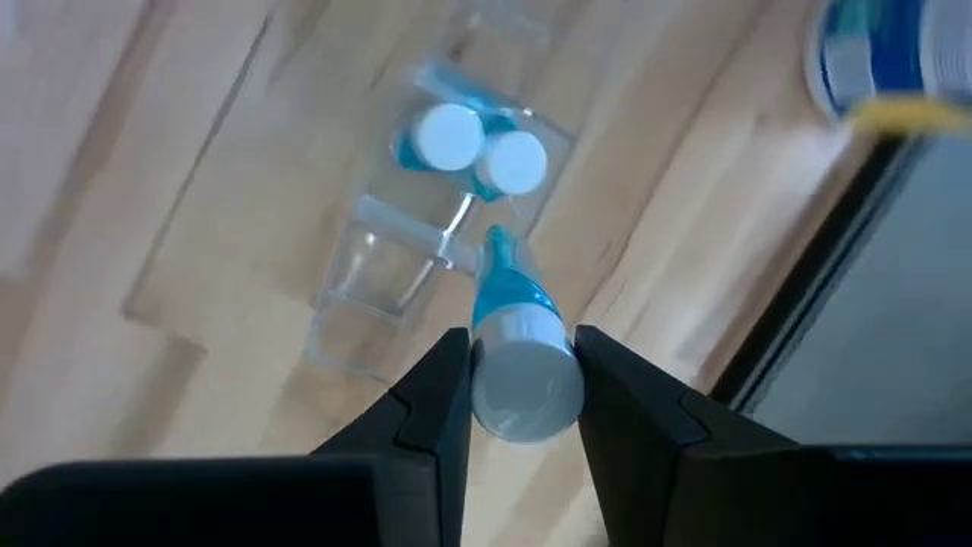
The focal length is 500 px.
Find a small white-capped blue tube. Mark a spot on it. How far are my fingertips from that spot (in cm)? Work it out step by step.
Where the fingertips would meet: pixel (530, 355), depth ~ 10.9 cm
Small white-capped blue tube: pixel (527, 379), depth ~ 9.0 cm
Ahead = object depth - fingertip depth = 9.0 - 10.9 = -1.9 cm
Right of the fingertips ~ -0.2 cm
Down from the fingertips ~ 0.1 cm
Distance = sqrt(ahead**2 + right**2 + down**2) = sqrt((-1.9)**2 + (-0.2)**2 + 0.1**2) = 1.9 cm
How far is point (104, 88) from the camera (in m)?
0.218
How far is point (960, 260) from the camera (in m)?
0.387
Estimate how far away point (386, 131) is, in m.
0.256
